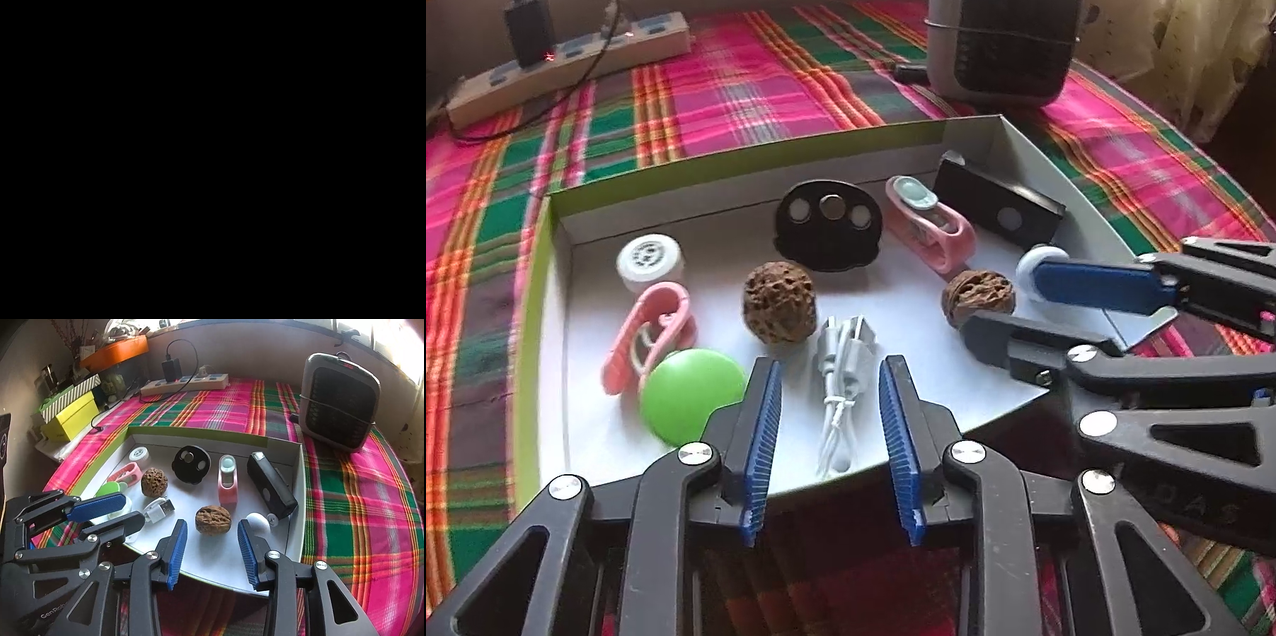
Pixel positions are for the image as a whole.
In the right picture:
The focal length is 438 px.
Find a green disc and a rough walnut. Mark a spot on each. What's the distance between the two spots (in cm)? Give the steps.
Green disc: pixel (691, 394), depth ≈ 11.9 cm
Rough walnut: pixel (778, 300), depth ≈ 14.8 cm
Gap across the image ≈ 3.4 cm
Depth gap = 14.8 - 11.9 = 2.9 cm
Straight-line distance = √(gap across the image² + depth gap²) = √(3.4² + 2.9²) = 4.5 cm
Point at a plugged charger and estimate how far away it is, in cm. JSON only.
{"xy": [531, 29], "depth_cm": 29.4}
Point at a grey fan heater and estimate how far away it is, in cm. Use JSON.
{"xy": [1006, 19], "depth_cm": 24.9}
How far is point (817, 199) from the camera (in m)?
0.187
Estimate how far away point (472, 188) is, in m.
0.231
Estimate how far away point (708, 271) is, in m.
0.188
